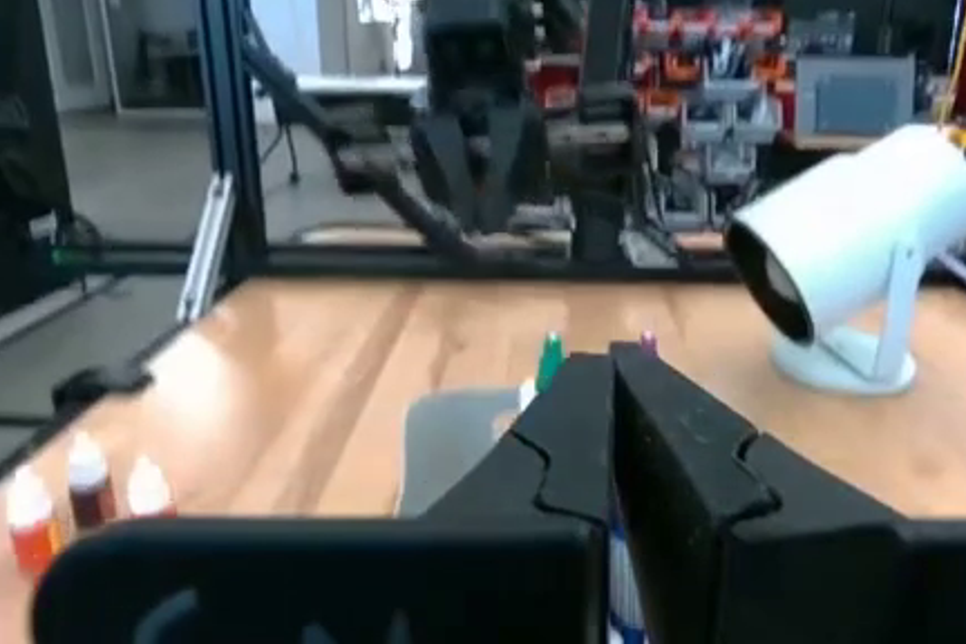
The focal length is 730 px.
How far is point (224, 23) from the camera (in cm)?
65.3
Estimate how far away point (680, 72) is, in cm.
214.9
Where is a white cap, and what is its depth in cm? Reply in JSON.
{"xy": [30, 499], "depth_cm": 33.6}
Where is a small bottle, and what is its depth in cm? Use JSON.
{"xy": [90, 475], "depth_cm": 36.2}
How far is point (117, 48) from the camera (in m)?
4.735
